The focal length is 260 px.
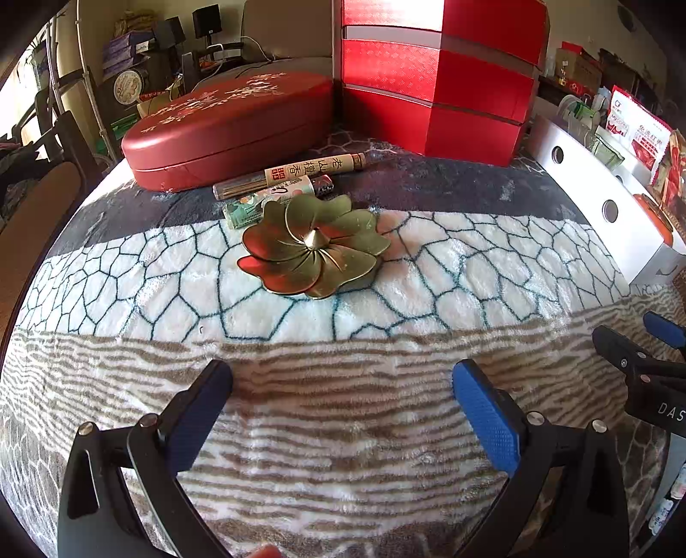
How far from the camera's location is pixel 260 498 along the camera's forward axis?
7.7 centimetres

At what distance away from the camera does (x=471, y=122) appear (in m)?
0.199

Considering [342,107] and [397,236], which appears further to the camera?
[342,107]

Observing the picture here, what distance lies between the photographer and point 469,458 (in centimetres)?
8.6

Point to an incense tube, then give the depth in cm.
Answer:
[296, 174], 18.8 cm

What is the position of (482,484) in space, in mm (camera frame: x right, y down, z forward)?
(60, 83, 77)

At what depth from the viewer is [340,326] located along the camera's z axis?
12.5 centimetres

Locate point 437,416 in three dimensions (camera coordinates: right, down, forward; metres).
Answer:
(0.040, 0.055, 0.098)

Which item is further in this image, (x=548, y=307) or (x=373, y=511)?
(x=548, y=307)

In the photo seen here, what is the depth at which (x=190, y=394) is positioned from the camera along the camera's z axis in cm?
7.5

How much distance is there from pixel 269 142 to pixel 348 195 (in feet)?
0.287

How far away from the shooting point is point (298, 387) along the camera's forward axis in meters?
0.107

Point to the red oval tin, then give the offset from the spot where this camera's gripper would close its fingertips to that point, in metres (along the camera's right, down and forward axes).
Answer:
(227,128), offset (-0.090, -0.160, 0.037)

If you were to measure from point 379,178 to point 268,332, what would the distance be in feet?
0.495

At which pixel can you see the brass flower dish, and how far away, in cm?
(312,253), 15.1 cm

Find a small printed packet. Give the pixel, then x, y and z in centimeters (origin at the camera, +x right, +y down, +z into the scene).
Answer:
(246,210), at (-6.4, -5.1, 16.3)

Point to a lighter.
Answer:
(321, 185)

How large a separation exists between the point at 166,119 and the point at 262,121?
4.57 inches

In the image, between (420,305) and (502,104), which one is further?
(502,104)

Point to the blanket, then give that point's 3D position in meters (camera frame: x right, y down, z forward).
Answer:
[343,429], at (0.000, 0.057, 0.097)

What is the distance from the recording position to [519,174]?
23.1 centimetres

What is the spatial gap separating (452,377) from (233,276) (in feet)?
0.411

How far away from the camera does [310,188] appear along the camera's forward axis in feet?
0.576
